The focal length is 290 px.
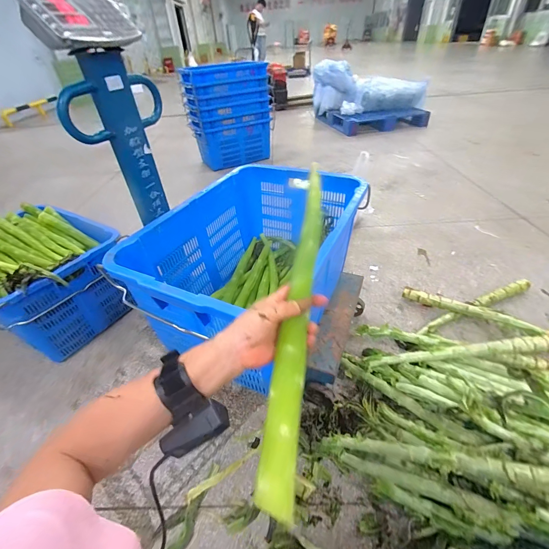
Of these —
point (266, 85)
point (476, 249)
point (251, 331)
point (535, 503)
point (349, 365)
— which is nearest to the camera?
point (251, 331)

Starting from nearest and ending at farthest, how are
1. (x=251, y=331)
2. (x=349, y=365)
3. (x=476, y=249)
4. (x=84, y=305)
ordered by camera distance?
(x=251, y=331)
(x=349, y=365)
(x=84, y=305)
(x=476, y=249)

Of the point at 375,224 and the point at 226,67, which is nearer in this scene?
the point at 375,224

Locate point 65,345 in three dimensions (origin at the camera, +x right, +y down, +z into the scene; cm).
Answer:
(-81.2, 27.5, 111.8)

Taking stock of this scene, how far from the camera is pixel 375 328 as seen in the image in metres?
1.007

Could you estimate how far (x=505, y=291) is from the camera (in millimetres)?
1178

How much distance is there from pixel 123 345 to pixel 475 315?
140.6 centimetres

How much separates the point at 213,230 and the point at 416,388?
0.800 meters

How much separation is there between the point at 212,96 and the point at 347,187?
2.029 metres

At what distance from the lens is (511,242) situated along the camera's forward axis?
5.005 ft

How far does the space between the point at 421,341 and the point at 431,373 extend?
0.363 ft

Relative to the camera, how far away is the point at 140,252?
741mm

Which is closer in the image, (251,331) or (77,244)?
(251,331)

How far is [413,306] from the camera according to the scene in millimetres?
1250

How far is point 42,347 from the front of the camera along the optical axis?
1.051m

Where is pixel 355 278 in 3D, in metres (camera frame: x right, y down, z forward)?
(0.322, 0.015, 1.145)

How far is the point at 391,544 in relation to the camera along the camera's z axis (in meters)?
0.659

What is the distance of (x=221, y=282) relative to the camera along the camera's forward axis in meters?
1.078

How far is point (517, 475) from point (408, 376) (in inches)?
13.20

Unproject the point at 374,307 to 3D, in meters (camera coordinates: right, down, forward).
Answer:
(0.425, 0.140, 1.222)

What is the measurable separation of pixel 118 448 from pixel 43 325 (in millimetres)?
971

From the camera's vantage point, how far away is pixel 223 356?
327 millimetres

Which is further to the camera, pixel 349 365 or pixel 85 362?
pixel 85 362
